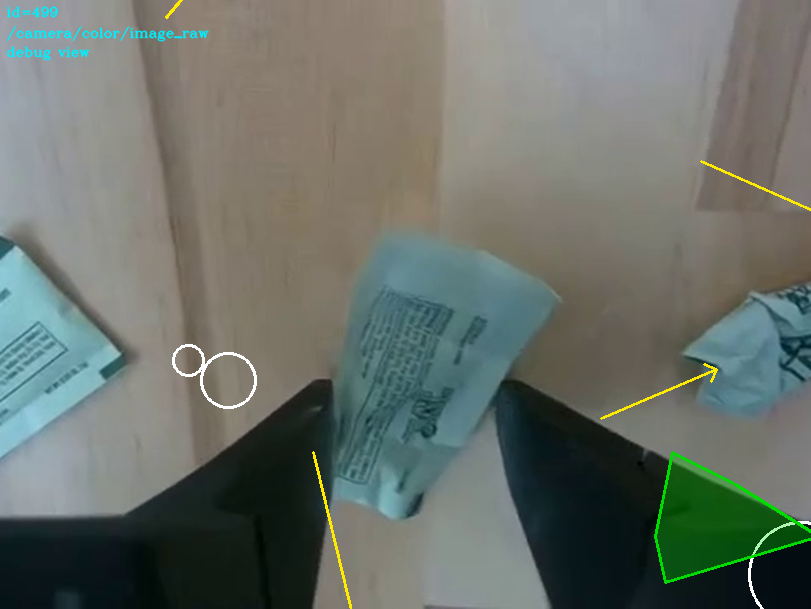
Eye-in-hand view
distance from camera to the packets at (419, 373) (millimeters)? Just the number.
105
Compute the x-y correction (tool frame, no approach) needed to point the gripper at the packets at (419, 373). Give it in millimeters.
left by 1; up by 8
